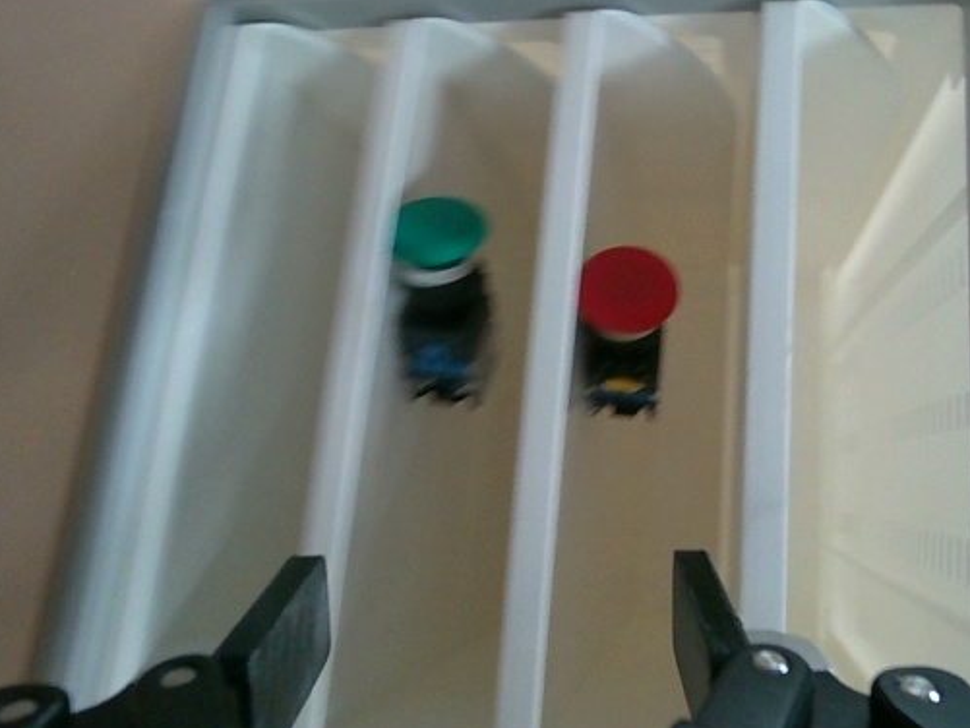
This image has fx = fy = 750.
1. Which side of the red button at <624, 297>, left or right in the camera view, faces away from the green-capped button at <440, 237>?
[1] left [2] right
2
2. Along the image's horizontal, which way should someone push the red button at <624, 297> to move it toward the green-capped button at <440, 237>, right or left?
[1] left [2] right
1
